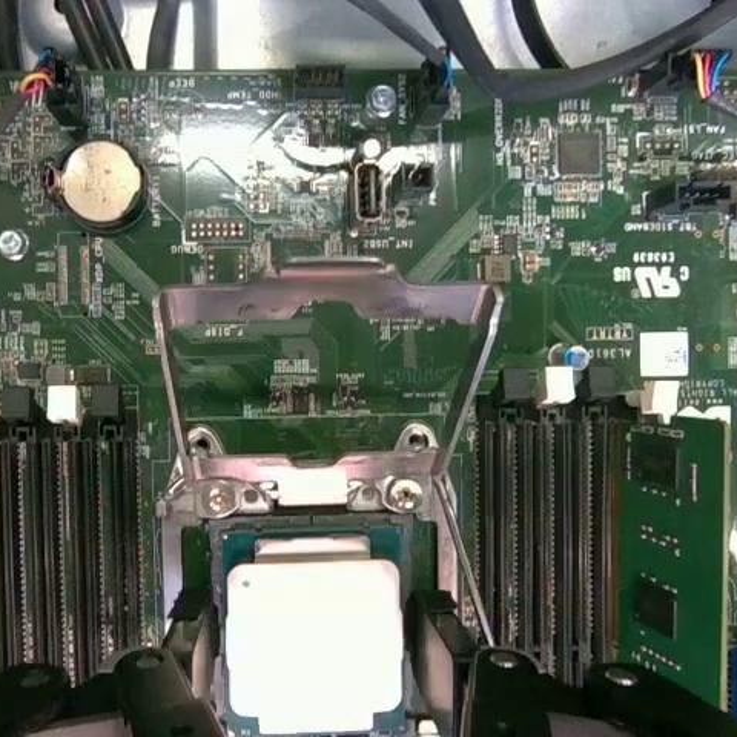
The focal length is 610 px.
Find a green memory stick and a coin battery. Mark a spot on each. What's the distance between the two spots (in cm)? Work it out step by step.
Green memory stick: at (670, 553), depth ~ 13.7 cm
Coin battery: at (106, 185), depth ~ 14.9 cm
Difference in the image plane ~ 15.7 cm
Depth difference = 14.9 - 13.7 = 1.2 cm
Straight-line distance = sqrt(difference in the image plane**2 + depth difference**2) = sqrt(15.7**2 + 1.2**2) = 15.7 cm
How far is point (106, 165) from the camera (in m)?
0.148
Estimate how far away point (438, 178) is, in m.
0.156
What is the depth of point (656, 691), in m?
0.097
